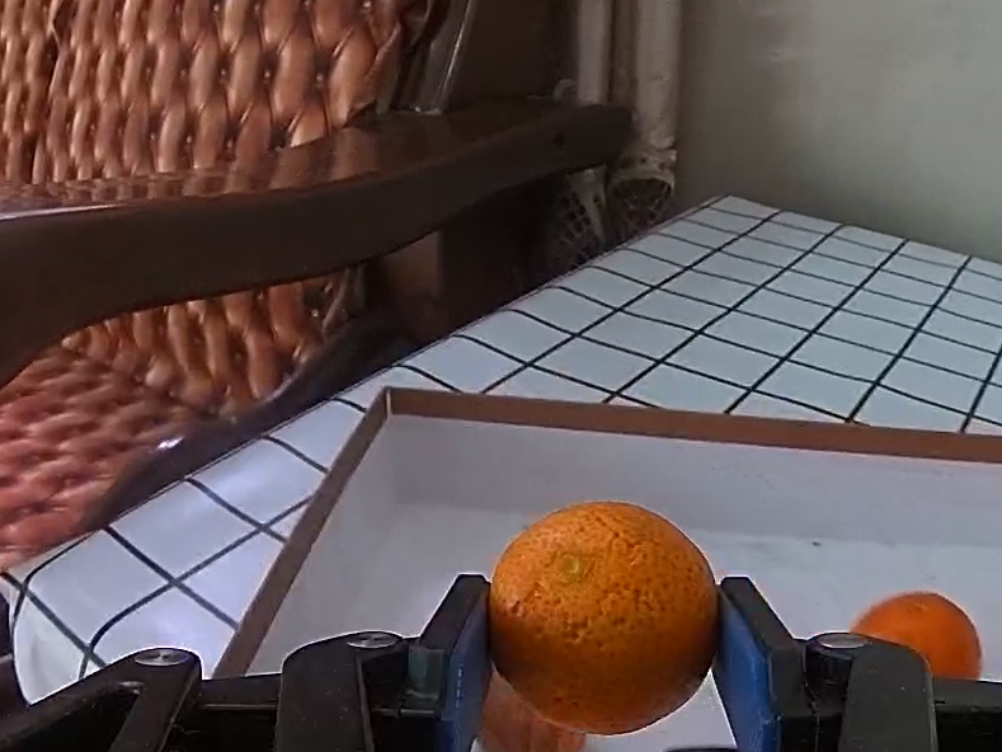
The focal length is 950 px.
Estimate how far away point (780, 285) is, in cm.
54.8
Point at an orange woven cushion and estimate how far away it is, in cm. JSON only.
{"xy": [51, 442], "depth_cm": 62.3}
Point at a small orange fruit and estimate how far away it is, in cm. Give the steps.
Position in the image: (602, 614)
Edges: (603, 502), (603, 733)
Span in pixels = 733 − 502 = 231 px
Real span ≈ 3.5 cm
Distance from the camera = focal length × real span / span in pixels = 950 × 3.5 / 231 = 14.4 cm
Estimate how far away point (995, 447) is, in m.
0.30
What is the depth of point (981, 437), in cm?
30.4
